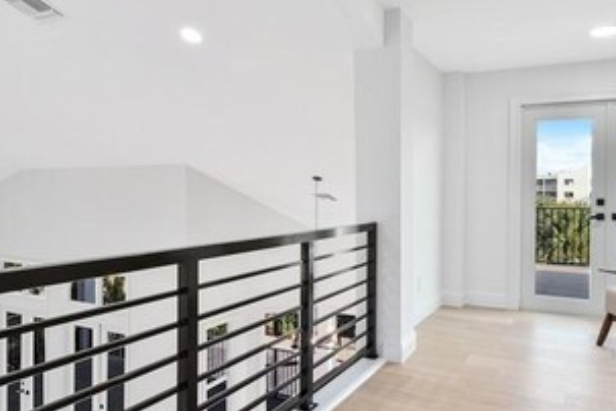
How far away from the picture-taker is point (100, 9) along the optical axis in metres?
3.43

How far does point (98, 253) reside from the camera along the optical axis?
6566mm

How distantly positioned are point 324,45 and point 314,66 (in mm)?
262

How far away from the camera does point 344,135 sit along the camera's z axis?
163 inches

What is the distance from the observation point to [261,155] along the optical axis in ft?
15.9

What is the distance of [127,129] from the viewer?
202 inches

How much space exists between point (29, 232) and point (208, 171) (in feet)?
10.1

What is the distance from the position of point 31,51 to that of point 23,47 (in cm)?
6

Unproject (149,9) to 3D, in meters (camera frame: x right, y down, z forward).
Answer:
(-1.00, -1.28, 3.31)

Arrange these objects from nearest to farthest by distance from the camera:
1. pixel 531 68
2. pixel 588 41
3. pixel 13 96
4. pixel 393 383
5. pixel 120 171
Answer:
pixel 393 383 → pixel 588 41 → pixel 531 68 → pixel 13 96 → pixel 120 171

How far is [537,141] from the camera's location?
4.36 meters

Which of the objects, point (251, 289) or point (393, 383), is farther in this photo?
point (251, 289)

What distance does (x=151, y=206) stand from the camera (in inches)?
235

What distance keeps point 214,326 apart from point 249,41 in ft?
14.3

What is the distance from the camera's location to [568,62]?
4.11 m

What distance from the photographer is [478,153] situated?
456 cm

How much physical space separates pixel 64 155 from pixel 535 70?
545cm

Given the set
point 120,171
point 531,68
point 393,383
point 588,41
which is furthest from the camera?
point 120,171

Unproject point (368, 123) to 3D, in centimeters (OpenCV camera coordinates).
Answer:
(41, -53, 315)

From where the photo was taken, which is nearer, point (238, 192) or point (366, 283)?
point (366, 283)

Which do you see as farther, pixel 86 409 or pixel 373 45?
pixel 86 409

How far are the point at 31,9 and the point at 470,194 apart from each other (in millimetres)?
3822

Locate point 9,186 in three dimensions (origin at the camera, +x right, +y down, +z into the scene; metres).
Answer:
(-4.13, -0.29, 7.44)
